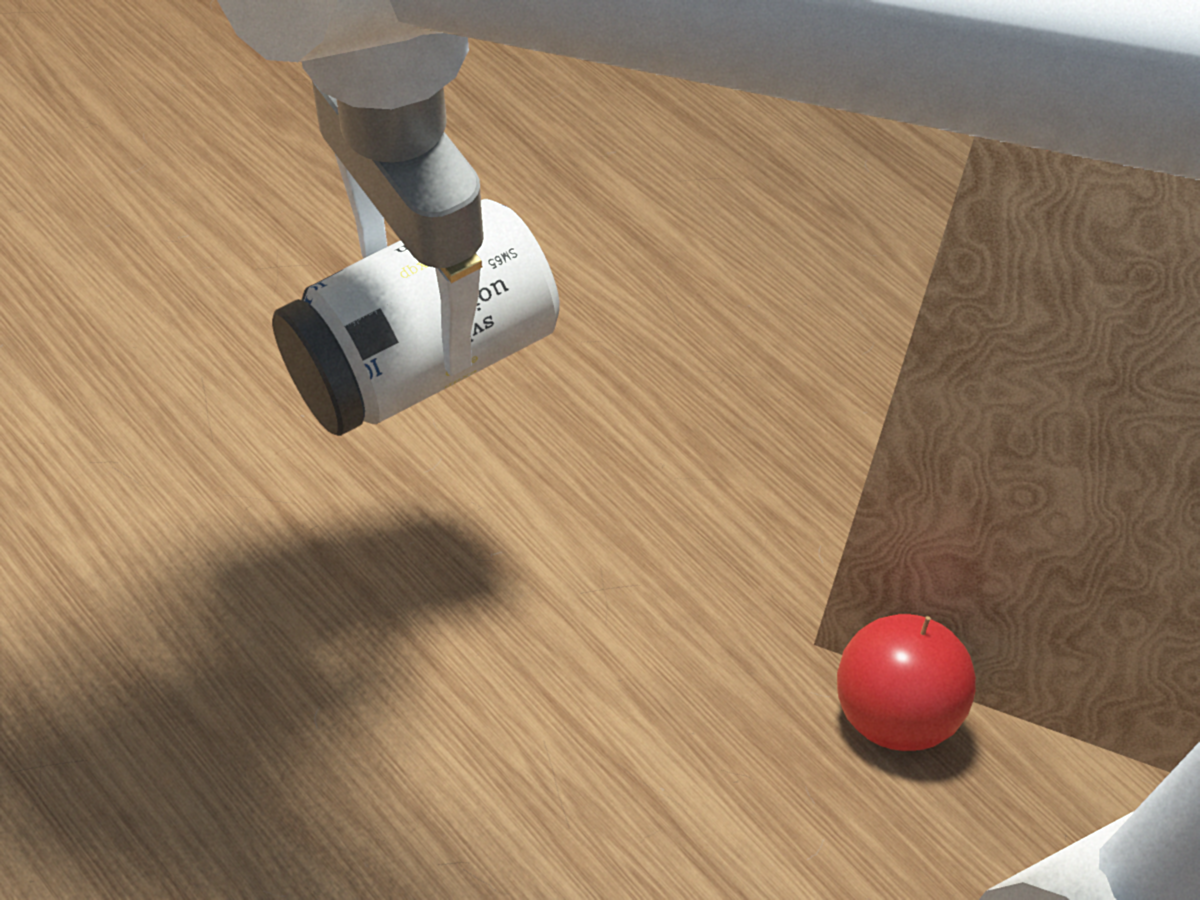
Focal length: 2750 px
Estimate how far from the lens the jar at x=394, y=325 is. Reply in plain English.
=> The camera sees the jar at x=394, y=325 at a depth of 1.29 meters.
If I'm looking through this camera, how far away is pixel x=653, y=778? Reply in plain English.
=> Along the camera's viewing axis, pixel x=653, y=778 is 1.34 meters out.
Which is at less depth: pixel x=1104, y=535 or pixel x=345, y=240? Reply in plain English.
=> Of pixel x=1104, y=535 and pixel x=345, y=240, the camera is closer to pixel x=1104, y=535.
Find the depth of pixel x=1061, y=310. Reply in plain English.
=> The photo places pixel x=1061, y=310 at a depth of 1.31 meters.
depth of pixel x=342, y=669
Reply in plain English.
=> The distance from the camera to pixel x=342, y=669 is 1.36 meters.
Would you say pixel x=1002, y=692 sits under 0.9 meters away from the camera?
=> no
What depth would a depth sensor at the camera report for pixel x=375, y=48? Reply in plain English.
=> The camera depth at pixel x=375, y=48 is 1.12 meters.
